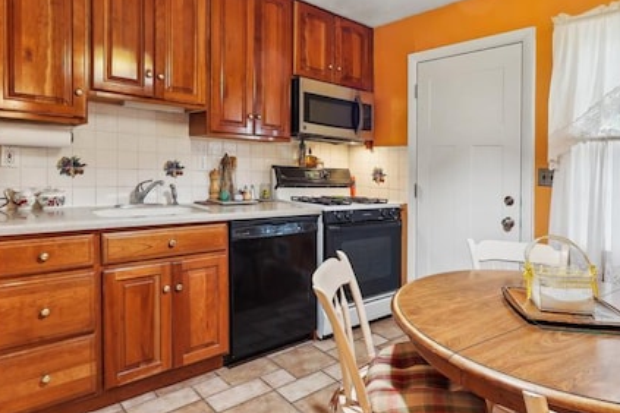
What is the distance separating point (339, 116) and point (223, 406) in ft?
7.04

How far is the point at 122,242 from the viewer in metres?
2.11

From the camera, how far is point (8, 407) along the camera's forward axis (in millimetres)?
1886

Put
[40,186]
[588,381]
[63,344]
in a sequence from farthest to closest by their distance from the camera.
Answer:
[40,186], [63,344], [588,381]

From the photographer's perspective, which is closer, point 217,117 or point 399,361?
point 399,361

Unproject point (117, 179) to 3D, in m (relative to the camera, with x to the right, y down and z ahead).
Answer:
(-1.15, -0.17, 2.65)

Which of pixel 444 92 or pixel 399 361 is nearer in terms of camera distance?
pixel 399 361

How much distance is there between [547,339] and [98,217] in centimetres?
197

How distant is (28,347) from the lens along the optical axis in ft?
6.31

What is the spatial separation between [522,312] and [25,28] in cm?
242

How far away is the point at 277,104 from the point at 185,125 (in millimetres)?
641

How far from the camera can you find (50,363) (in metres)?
1.97

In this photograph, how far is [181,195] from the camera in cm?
292

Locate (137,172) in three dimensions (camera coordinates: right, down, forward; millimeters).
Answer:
(-1064, -221, 2722)

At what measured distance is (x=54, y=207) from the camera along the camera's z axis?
2.39 m

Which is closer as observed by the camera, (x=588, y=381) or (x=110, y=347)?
(x=588, y=381)

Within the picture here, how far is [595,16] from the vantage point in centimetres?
218

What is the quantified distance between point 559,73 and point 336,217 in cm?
163

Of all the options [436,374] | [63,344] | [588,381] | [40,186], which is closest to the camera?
[588,381]

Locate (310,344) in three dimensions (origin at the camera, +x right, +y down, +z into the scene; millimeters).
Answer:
(10, 907, 2845)

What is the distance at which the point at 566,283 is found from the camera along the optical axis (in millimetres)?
1248

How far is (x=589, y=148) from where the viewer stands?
2263 millimetres

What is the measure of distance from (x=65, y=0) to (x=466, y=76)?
8.00 feet
